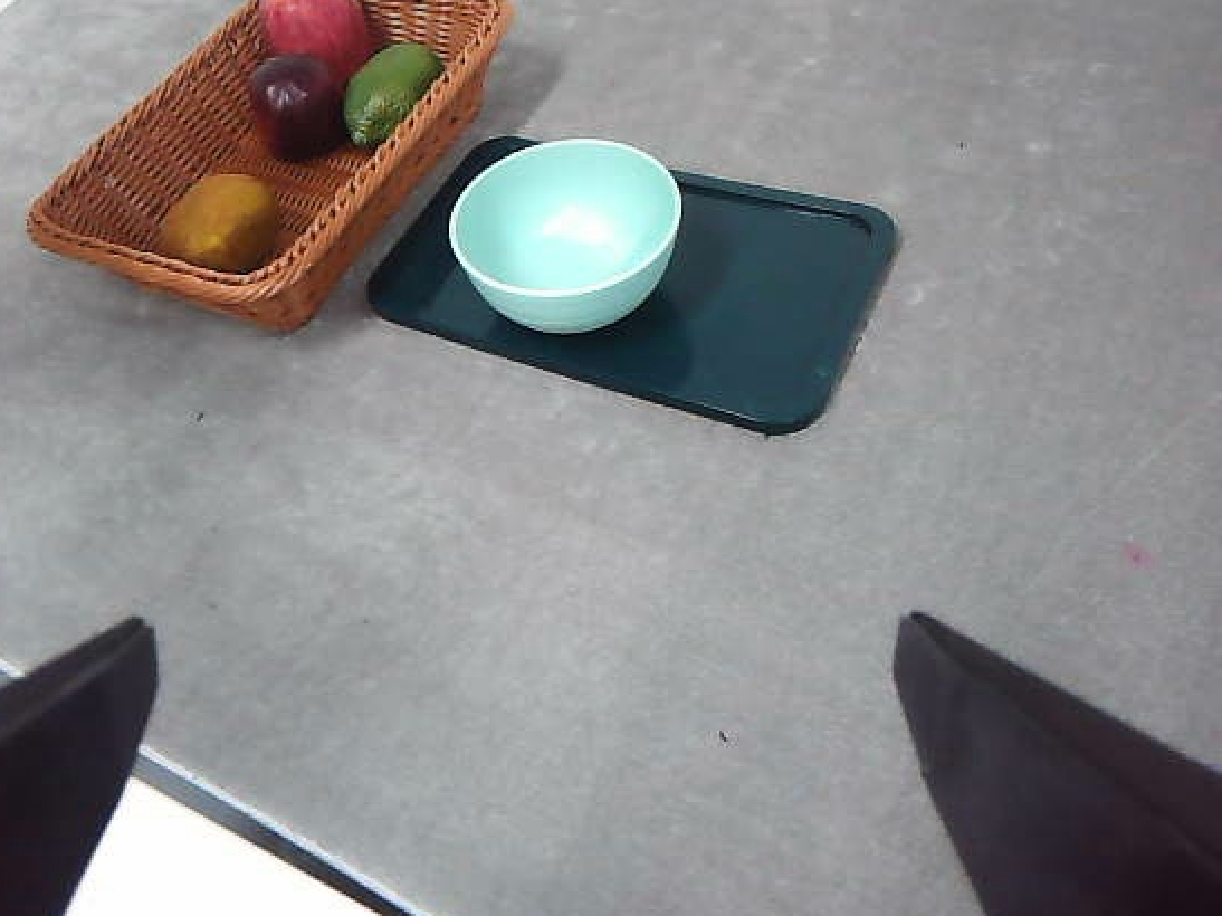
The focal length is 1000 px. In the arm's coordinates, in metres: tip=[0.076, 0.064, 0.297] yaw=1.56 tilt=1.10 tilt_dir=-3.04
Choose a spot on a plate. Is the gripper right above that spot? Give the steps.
Plate: at (776, 300)
Where the gripper would land: below the picture
Offset right in the picture ≈ 0.079 m
Offset up in the picture ≈ 0.337 m
Picture right, in the arm's axes = (cos(yaw), sin(yaw)) = (cos(1.56), sin(1.56)) = (0.011, 1.000)
Picture up, in the arm's axes = (-sin(yaw), cos(yaw)) = (-1.000, 0.011)
Move = offset right × picture right + offset up × picture up = 0.079 × (0.011, 1.000) + 0.337 × (-1.000, 0.011) = (-0.336, 0.083) m
Goal = tip + move = (0.076, 0.064) + (-0.336, 0.083) = (-0.260, 0.147) m
Length of the move = √((-0.336)² + 0.083²) = 0.346 m
Lined up (within 0.02 m)? 0.346 ≥ 0.02, so no
